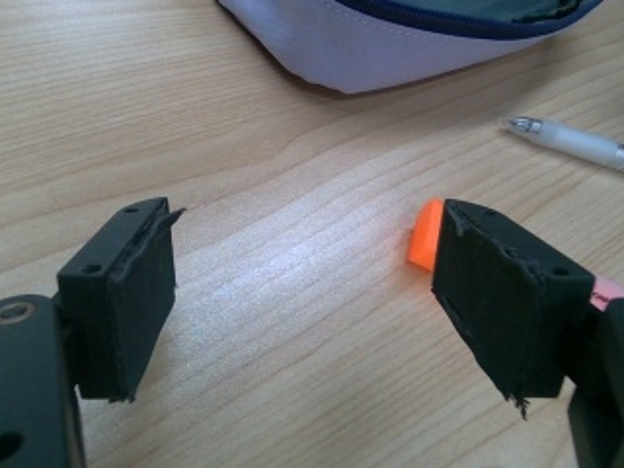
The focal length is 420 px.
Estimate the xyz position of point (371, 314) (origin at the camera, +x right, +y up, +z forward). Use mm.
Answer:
(19, -26, 137)

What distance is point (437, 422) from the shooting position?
12.6 cm

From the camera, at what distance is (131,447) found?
99 millimetres

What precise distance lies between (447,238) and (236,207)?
0.07 m

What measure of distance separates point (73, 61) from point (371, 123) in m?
0.12

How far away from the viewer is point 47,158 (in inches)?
5.11

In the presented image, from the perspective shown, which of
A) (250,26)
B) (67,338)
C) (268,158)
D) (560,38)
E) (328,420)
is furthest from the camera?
(560,38)

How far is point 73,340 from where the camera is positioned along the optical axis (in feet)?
0.22

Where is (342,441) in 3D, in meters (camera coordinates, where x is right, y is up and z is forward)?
(0.008, -0.056, 0.115)

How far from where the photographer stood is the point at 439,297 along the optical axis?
0.10 m

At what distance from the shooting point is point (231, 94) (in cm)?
16.7

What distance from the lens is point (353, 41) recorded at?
15.5 cm

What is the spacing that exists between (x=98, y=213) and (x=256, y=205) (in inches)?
1.99

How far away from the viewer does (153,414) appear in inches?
4.10

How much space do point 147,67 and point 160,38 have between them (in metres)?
0.02

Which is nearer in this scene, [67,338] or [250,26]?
[67,338]

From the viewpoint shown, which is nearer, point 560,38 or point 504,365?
point 504,365

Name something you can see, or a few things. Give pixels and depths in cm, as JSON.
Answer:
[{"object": "pen", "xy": [597, 151], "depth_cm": 20.7}]
